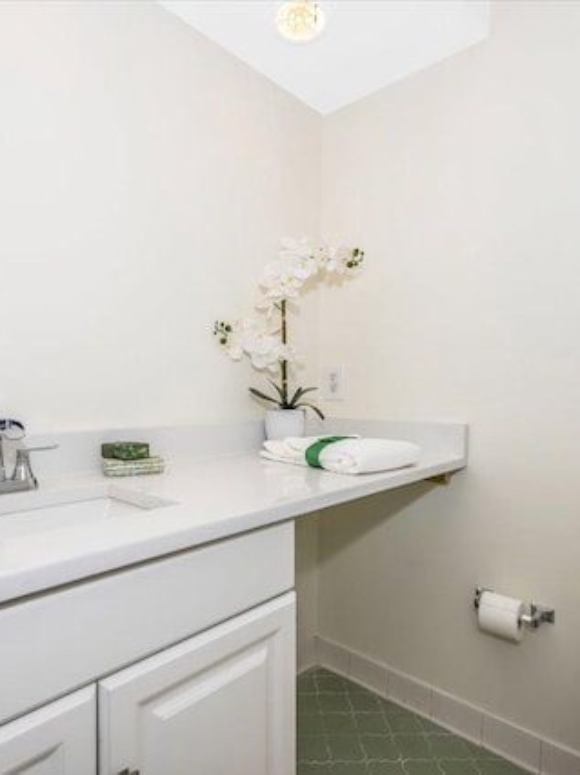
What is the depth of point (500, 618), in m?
1.30
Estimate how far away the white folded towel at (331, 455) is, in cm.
117.7
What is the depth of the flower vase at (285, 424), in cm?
149.2
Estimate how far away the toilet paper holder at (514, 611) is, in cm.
129.0
